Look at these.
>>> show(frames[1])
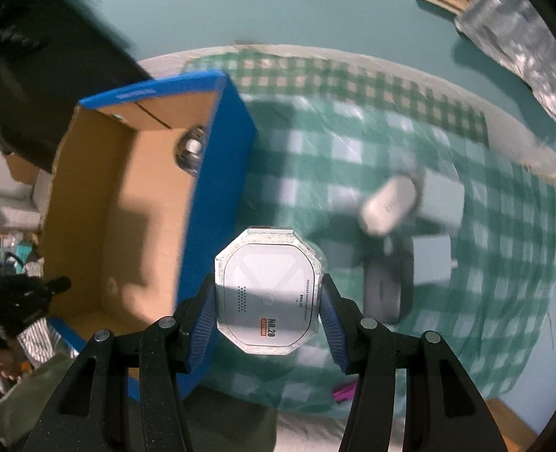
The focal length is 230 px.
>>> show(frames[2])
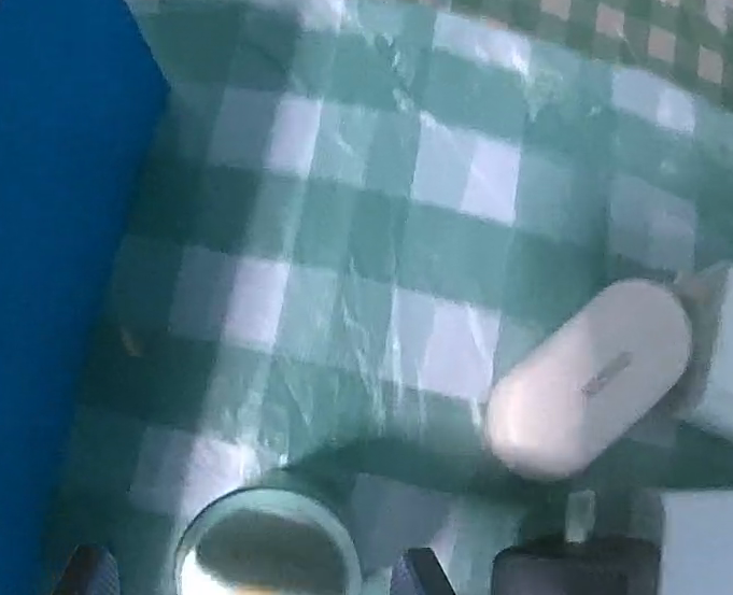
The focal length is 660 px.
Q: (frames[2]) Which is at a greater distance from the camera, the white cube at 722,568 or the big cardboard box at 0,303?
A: white cube
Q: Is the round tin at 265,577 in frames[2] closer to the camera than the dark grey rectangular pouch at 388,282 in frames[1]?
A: Yes.
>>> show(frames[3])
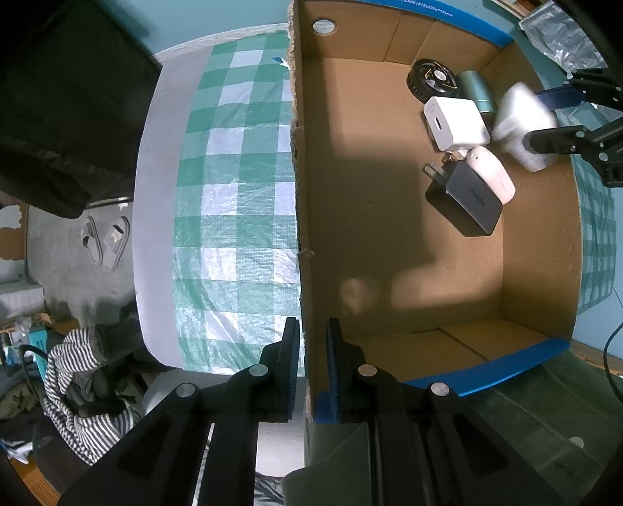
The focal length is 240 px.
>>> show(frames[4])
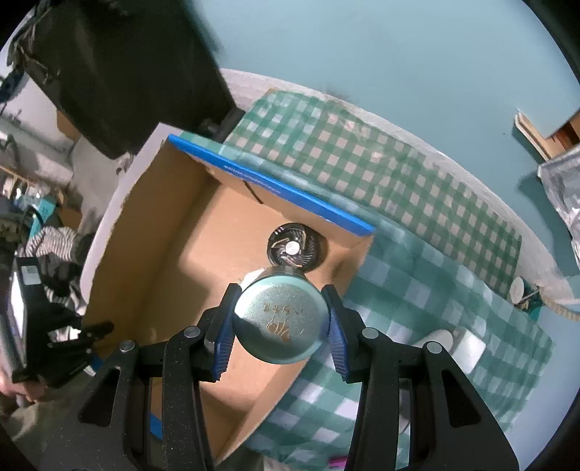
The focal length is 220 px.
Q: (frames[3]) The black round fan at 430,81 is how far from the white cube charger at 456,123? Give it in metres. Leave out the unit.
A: 0.070
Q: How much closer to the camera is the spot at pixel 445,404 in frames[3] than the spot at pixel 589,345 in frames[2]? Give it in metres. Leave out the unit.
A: 0.131
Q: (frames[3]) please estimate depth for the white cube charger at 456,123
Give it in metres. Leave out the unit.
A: 0.150
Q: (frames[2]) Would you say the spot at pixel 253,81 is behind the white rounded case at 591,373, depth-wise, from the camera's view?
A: Yes.
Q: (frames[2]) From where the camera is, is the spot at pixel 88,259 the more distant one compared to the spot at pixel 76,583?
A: Yes.
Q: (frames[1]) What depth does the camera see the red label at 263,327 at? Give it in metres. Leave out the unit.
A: 0.107
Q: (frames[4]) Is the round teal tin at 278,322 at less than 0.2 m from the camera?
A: Yes.
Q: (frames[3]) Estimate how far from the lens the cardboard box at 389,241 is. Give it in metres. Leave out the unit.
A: 0.204
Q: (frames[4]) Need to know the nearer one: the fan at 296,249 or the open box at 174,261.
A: fan
